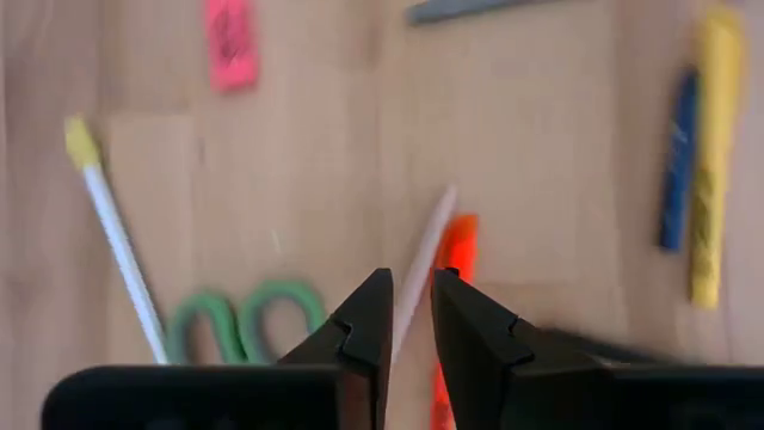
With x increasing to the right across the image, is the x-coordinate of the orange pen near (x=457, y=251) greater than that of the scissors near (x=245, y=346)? yes
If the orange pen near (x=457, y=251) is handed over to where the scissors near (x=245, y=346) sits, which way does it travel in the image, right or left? left
